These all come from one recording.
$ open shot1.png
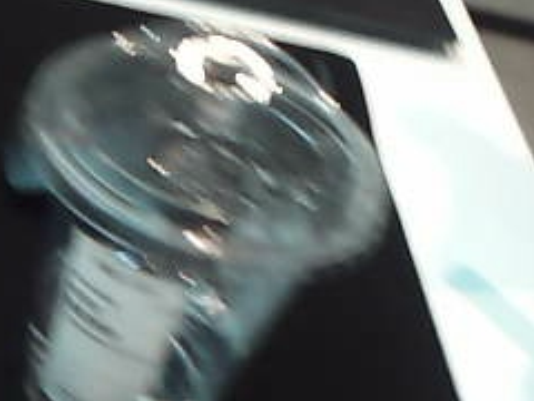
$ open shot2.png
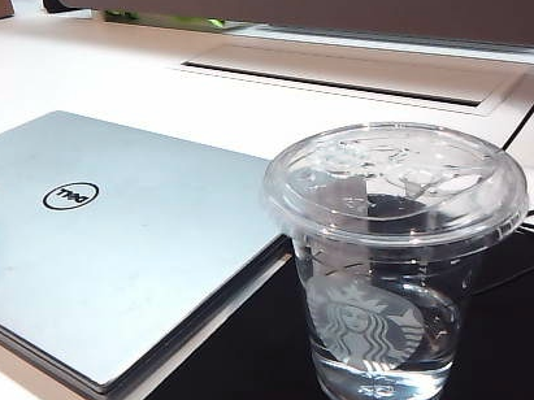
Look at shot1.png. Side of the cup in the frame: left.
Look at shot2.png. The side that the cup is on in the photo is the right.
